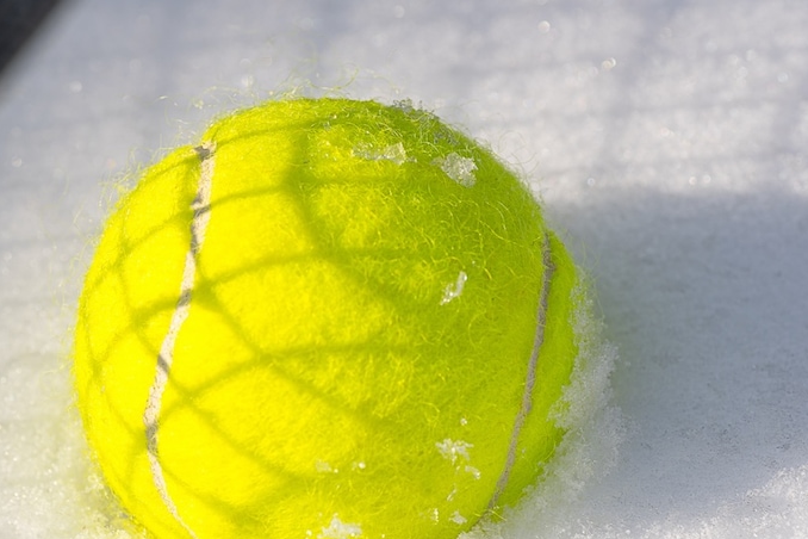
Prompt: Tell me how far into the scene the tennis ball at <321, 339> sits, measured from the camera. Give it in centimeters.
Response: 19

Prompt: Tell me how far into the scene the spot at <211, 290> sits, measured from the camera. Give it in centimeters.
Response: 19

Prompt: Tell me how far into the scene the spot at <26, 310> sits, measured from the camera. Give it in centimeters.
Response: 25

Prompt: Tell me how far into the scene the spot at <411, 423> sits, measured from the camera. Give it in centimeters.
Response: 19

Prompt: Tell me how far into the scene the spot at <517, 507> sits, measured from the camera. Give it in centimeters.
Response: 21

